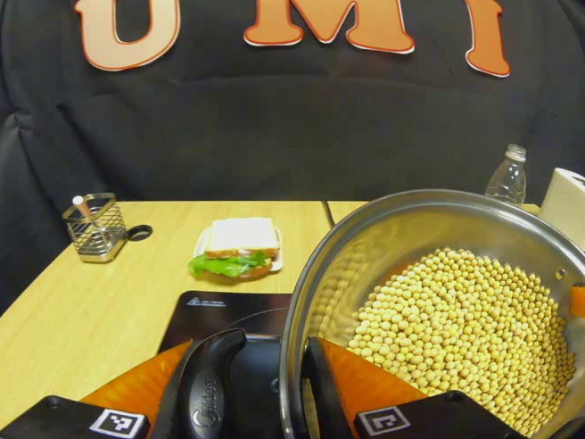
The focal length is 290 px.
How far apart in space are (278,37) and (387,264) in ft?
1.61

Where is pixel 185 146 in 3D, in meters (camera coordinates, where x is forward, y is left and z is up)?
(0.579, 0.237, 0.187)

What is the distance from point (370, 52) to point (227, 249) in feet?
1.63

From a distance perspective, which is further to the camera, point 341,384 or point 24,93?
point 24,93

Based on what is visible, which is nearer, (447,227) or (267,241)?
(447,227)

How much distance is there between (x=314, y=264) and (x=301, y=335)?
1.73 inches

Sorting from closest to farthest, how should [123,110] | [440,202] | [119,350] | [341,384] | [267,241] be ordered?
[341,384]
[440,202]
[119,350]
[267,241]
[123,110]

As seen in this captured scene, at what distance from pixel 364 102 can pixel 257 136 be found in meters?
0.24

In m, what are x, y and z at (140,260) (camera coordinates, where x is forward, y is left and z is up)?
(0.423, 0.255, -0.081)

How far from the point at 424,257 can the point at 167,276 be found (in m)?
0.35

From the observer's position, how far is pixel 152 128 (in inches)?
21.40

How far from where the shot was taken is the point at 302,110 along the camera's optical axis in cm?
53.3

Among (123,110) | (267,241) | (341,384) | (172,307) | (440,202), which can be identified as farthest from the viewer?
(123,110)

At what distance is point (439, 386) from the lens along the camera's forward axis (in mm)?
138

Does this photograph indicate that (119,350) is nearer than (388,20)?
Yes

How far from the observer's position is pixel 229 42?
0.44 m

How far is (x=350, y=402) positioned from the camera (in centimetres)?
7.6

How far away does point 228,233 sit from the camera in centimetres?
43.8

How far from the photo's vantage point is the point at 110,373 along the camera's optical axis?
222 millimetres

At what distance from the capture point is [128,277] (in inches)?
14.96

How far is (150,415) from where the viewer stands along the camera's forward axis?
59 millimetres

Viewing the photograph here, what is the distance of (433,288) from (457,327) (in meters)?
0.04

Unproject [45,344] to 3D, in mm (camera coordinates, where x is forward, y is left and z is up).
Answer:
(224, 311, -194)
